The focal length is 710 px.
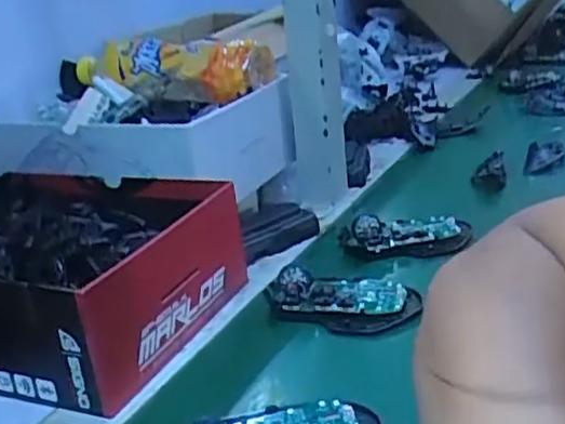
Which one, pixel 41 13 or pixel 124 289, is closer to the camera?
pixel 124 289

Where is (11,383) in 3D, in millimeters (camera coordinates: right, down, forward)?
(-177, 112, 472)

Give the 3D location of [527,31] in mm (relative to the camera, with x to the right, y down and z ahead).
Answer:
(409, -300, 1172)

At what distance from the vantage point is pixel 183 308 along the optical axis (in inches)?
20.04

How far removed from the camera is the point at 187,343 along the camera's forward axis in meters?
0.518

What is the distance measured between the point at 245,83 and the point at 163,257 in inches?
9.29

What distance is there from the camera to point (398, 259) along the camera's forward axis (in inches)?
23.44

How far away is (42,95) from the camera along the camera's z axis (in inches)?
28.13

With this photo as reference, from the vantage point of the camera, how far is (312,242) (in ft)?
2.125

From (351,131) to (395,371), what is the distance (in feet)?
1.362

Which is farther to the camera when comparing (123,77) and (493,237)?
(123,77)

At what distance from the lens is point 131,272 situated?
18.20 inches

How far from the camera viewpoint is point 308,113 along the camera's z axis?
681 mm

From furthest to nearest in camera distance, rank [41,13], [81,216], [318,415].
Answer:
[41,13] → [81,216] → [318,415]

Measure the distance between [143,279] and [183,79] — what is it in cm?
28.4

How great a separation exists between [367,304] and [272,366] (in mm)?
84

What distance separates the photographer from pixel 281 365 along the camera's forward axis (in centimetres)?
48.6

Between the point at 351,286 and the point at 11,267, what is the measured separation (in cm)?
25.4

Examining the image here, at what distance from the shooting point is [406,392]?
431 millimetres

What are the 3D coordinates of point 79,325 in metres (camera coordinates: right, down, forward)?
(-0.120, 0.067, 0.427)

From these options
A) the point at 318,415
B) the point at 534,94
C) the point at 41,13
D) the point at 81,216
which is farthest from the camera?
the point at 534,94

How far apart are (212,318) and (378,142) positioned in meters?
0.421
